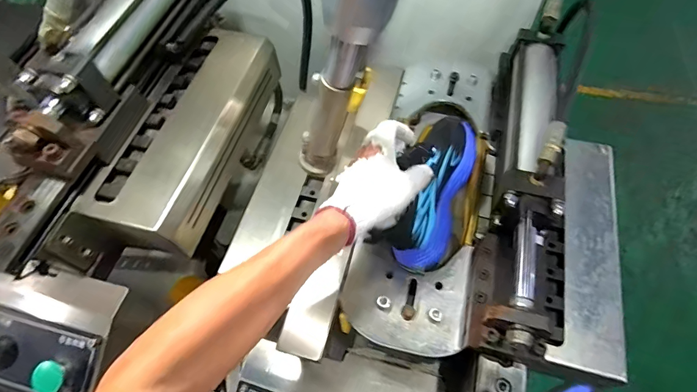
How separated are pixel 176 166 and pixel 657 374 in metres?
1.762

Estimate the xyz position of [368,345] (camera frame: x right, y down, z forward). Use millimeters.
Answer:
(30, 222, 580)

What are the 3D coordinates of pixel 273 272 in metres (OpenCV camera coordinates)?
(-0.071, 0.072, 0.373)

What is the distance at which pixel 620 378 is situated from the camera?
1.528 ft

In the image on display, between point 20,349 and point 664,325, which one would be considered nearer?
point 20,349

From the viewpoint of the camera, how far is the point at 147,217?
46.4 cm

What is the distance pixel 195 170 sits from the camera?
50.4 cm

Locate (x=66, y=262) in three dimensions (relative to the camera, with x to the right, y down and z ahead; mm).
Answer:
(-362, 85, 502)

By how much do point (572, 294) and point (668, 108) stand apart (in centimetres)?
191.7

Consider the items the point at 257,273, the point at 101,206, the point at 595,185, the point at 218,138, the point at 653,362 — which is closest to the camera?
the point at 257,273

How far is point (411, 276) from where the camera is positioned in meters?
0.517

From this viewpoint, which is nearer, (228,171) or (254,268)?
(254,268)

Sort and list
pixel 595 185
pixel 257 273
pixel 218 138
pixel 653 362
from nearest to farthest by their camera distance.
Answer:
pixel 257 273
pixel 218 138
pixel 595 185
pixel 653 362

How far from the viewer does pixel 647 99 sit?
1946 millimetres

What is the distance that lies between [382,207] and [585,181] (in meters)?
0.383

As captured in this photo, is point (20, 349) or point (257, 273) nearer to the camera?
point (257, 273)

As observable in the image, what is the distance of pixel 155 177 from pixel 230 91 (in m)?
0.164

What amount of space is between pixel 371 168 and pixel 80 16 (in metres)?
0.421

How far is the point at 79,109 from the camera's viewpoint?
1.541ft

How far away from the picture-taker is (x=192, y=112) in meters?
0.539

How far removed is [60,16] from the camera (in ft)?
1.355

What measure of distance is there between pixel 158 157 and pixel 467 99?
49.6 cm

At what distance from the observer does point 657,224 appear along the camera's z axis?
1553mm
